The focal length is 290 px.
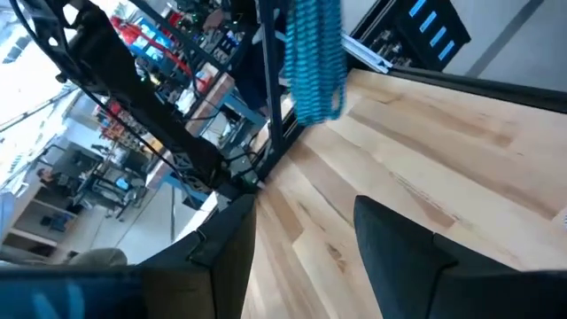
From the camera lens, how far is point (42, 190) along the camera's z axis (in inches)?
186.31

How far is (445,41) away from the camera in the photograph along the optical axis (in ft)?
2.017

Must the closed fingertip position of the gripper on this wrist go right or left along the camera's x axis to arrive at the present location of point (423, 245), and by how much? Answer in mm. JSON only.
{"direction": "right", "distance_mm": 22}

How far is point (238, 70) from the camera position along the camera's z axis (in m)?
1.704

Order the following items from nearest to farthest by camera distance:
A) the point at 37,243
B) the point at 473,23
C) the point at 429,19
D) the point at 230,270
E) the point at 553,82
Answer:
the point at 230,270
the point at 429,19
the point at 553,82
the point at 473,23
the point at 37,243

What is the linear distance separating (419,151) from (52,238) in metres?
6.291

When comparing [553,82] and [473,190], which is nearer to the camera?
[473,190]

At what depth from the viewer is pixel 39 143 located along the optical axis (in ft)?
14.598

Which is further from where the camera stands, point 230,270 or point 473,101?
point 473,101

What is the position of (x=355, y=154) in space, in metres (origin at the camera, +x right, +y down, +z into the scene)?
(0.111, -0.012, 0.455)

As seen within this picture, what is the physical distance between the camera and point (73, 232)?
4.969m

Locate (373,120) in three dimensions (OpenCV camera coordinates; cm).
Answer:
(14.2, -6.7, 46.4)

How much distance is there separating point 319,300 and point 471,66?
1.569 metres

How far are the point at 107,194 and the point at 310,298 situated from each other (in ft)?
18.507

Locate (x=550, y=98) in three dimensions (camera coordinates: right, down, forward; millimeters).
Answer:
(262, -63, 281)

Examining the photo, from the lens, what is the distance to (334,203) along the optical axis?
0.432 metres

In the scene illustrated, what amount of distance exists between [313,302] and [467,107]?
1.017 ft

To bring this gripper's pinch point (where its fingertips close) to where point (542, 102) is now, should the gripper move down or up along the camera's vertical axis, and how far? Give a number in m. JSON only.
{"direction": "up", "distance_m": 0.079}

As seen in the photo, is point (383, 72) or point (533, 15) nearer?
point (383, 72)

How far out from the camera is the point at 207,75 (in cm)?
176.5

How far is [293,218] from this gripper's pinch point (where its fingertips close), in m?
0.384

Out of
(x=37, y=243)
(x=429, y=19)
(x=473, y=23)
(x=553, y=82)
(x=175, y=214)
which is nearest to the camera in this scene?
(x=429, y=19)

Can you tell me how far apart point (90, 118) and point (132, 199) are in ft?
5.021

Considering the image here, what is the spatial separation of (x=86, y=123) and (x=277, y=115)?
17.317ft

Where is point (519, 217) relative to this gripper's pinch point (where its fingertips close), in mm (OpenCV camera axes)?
(196, 30, 141)

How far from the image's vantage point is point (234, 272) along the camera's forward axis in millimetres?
66

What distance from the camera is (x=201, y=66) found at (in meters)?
1.904
